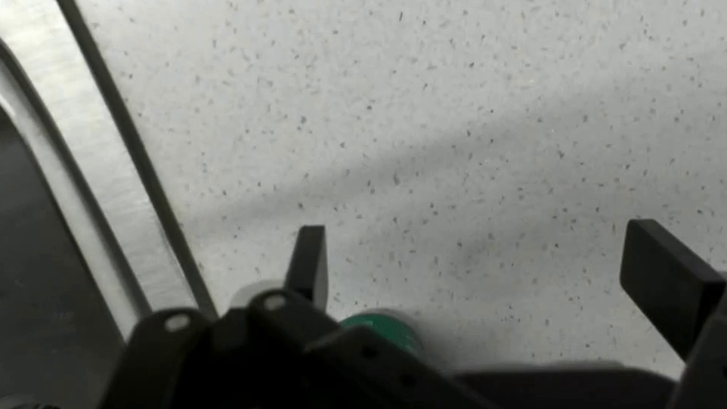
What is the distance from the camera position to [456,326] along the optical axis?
0.290 meters

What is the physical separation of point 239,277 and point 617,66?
20.8 cm

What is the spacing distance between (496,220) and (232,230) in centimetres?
13.0

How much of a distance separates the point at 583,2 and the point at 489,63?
0.050 metres

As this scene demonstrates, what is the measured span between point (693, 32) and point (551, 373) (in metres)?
0.227

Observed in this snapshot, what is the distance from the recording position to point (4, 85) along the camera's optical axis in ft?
0.812

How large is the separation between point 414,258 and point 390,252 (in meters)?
0.013

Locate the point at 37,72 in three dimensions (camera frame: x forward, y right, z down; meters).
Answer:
(0.243, -0.143, -0.058)

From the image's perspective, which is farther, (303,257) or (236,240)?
(236,240)

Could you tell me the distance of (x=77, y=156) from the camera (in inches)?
10.02

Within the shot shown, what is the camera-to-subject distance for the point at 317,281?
5.26 inches

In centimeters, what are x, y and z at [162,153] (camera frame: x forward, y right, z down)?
(25.9, -9.3, -2.4)

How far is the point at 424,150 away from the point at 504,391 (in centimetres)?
18.1

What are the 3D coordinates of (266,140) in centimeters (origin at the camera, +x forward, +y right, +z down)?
(25.9, -4.5, -3.0)

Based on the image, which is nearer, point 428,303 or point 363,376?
point 363,376

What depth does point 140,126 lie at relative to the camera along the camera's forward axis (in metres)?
0.255

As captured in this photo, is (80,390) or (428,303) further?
(80,390)

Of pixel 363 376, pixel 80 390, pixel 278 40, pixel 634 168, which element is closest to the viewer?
pixel 363 376

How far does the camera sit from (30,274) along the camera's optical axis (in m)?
0.406

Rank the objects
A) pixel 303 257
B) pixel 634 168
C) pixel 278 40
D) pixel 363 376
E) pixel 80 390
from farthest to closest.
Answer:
pixel 80 390
pixel 634 168
pixel 278 40
pixel 303 257
pixel 363 376

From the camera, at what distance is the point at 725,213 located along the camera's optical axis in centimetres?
28.0

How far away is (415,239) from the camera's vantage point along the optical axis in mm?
276

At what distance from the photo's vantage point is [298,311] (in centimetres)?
11.4
